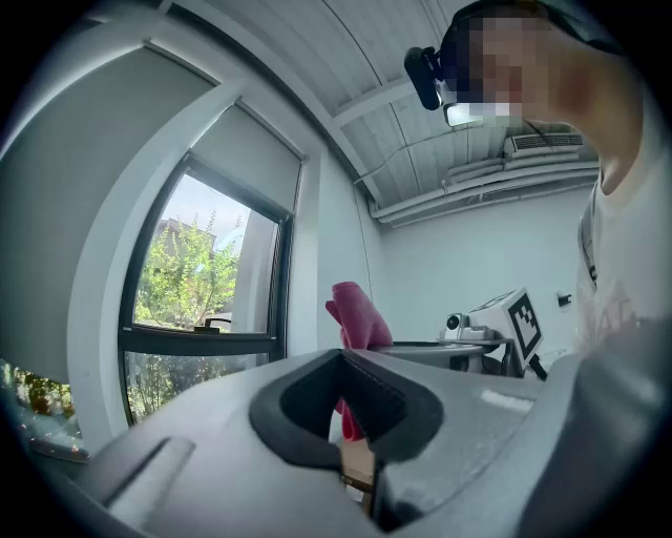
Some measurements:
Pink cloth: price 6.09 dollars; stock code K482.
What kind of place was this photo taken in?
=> a room with white walls
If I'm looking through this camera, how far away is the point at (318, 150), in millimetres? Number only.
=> 1201
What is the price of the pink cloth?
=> 6.09 dollars
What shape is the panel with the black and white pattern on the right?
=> roughly square
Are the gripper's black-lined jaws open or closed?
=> open
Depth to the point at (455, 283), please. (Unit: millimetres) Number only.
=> 1679
